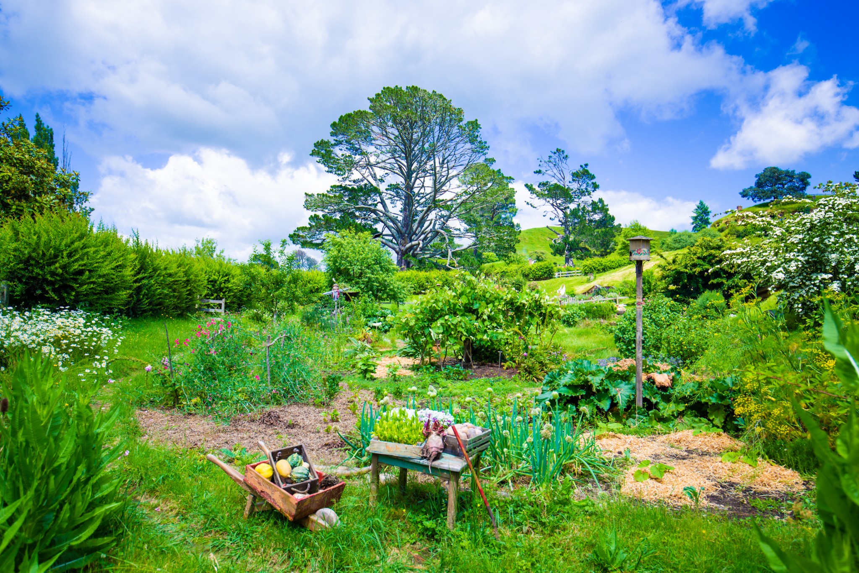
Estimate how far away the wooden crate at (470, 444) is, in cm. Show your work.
Endpoints: (444, 445), (489, 441)
Physical size ≈ 28.7 cm
Apparent size = √((489 − 444)² + (445 − 441)²) = 45 px
Focal length ≈ 440 px
Distance from the camera = focal length × physical size ÷ apparent size = 440 × 28.7 ÷ 45 = 280.6 cm
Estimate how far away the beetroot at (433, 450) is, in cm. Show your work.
Endpoints: (440, 435), (426, 459)
Physical size ≈ 16.9 cm
Apparent size = √((440 − 426)² + (459 − 435)²) = 28 px
Distance from the camera = focal length × physical size ÷ apparent size = 440 × 16.9 ÷ 28 = 265.6 cm
